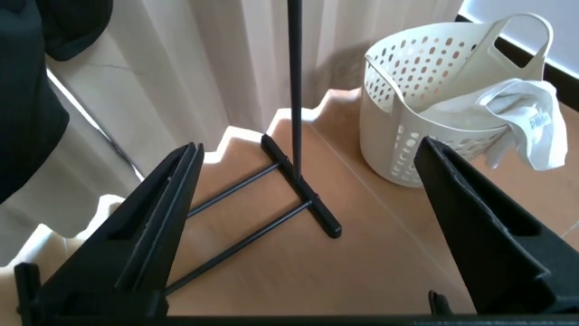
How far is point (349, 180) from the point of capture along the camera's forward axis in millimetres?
924

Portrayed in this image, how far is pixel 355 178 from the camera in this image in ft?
3.041

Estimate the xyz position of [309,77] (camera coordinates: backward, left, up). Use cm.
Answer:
(-97.3, -7.6, 28.1)

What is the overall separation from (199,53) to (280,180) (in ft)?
1.406

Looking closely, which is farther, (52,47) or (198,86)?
(198,86)

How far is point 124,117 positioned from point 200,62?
228mm

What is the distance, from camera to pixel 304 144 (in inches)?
39.81

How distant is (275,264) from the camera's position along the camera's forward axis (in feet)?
2.591

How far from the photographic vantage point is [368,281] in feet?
2.476

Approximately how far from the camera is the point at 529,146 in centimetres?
61.1

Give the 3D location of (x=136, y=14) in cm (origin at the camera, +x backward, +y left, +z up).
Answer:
(-56.4, 28.8, 28.4)

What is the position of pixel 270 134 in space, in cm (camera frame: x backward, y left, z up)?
(-103.9, 5.5, 10.0)

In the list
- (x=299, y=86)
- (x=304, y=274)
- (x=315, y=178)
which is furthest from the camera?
(x=315, y=178)

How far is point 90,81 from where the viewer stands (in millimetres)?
592

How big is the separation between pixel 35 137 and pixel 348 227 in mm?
722

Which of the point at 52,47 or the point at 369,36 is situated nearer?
the point at 52,47

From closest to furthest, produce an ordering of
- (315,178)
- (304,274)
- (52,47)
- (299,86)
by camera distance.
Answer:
(52,47)
(299,86)
(304,274)
(315,178)

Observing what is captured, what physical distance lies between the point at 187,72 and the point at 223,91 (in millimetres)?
159

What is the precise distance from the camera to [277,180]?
0.934m

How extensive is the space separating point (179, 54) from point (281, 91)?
15.99 inches

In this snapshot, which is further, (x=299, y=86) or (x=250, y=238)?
(x=250, y=238)

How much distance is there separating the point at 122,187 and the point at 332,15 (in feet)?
2.526

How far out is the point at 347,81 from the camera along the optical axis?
111.6cm
